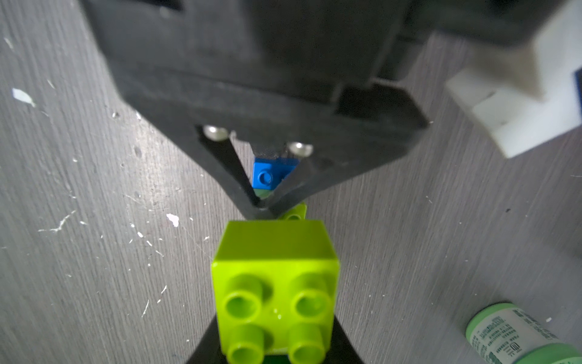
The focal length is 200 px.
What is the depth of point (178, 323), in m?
0.186
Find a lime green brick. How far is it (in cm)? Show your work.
Pixel: (275, 264)
Edges: (214, 291), (336, 291)
Size in the image = 336 - 214 = 122 px
Actual size ≈ 3.5 cm
Distance from the camera = focal length · actual size / size in the image = 200 · 3.5 / 122 = 5.7 cm
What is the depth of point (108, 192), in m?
0.142
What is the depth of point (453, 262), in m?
0.189
